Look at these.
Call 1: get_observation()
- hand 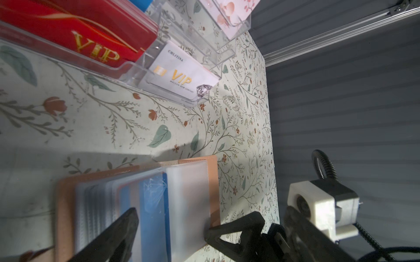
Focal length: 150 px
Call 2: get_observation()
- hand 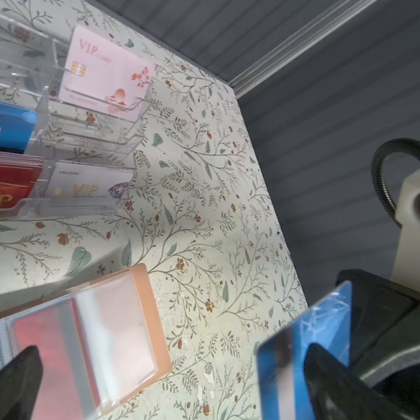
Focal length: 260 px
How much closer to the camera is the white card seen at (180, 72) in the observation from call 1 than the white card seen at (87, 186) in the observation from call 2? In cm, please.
10.1 centimetres
